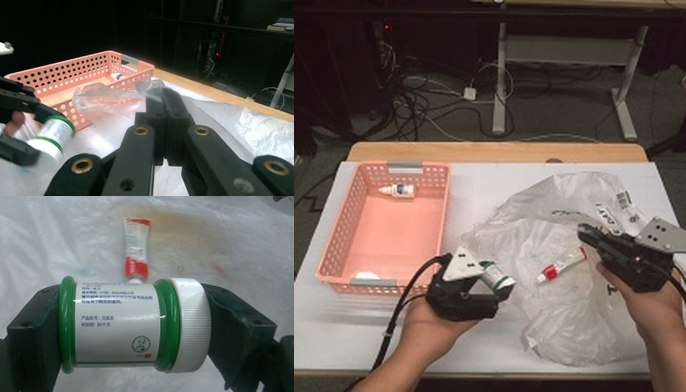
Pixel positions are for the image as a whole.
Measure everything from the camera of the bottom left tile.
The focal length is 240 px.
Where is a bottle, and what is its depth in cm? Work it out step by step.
Location: (116, 324)
Opposite edges: (59, 324), (210, 324)
Apparent span = 210 - 59 = 151 px
Real span ~ 5.8 cm
Depth = focal length * real span / apparent span = 240 * 5.8 / 151 = 9.2 cm
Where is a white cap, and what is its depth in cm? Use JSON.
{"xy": [191, 324], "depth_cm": 9.2}
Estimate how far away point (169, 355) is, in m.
0.09
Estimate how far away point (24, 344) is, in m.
0.07
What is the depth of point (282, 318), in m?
0.23
